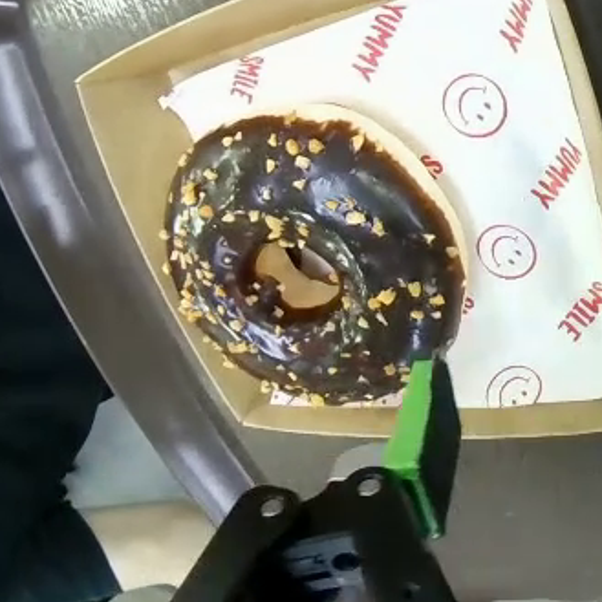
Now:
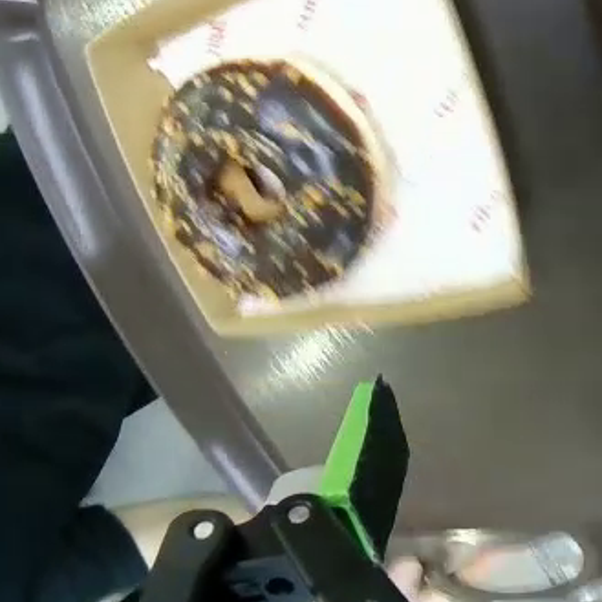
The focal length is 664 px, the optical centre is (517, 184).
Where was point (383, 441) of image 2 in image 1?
on the gripper
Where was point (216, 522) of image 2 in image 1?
on the gripper
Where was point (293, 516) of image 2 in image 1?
on the gripper
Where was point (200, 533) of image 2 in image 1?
on the gripper
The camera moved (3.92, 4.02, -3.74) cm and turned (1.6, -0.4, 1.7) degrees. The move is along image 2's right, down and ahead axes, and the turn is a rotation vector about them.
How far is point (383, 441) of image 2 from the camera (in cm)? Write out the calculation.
Match in image 1: it moves with the camera, so can't triangulate
Estimated depth ≈ 12.5 cm
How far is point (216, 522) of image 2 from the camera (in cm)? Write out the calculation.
Match in image 1: it moves with the camera, so can't triangulate
Estimated depth ≈ 9.0 cm
